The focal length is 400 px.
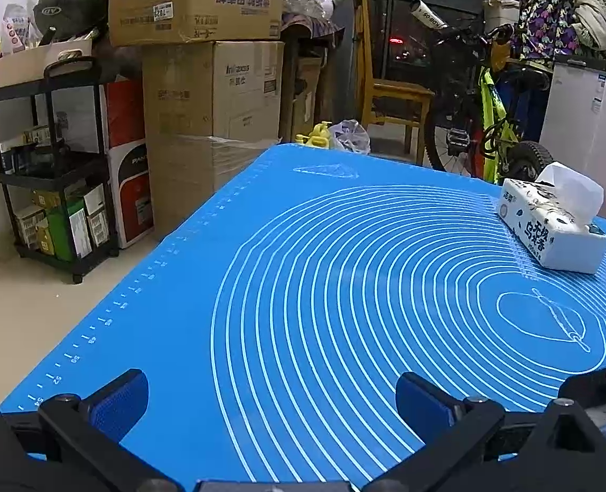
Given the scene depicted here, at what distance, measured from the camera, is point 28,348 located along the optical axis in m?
0.74

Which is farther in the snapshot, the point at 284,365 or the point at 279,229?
the point at 279,229

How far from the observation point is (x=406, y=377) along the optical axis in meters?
0.13

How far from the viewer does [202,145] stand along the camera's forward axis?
0.96 m

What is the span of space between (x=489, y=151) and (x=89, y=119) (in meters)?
1.15

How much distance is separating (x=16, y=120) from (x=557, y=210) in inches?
50.05

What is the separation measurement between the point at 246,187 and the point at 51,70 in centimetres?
63.9

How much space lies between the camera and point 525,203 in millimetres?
394

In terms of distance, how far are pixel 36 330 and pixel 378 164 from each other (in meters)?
0.85

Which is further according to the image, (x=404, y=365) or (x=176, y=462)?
(x=404, y=365)

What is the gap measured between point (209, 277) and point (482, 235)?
29.3 centimetres

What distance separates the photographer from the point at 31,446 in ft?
0.24

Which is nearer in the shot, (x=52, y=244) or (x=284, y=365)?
(x=284, y=365)

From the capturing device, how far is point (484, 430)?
7.6 centimetres

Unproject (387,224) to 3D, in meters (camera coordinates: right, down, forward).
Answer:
(0.087, -0.023, 0.402)

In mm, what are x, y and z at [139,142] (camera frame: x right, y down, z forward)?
(-464, -307, 1042)

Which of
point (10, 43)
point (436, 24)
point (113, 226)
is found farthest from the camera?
point (436, 24)

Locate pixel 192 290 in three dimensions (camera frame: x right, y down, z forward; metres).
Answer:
(-0.080, 0.031, 0.277)

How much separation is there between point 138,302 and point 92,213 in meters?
0.86

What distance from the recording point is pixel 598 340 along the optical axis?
264 mm

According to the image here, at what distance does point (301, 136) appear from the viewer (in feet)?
5.00

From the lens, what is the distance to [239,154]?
3.404ft

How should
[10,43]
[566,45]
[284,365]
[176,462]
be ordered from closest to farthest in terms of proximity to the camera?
[176,462] → [284,365] → [10,43] → [566,45]
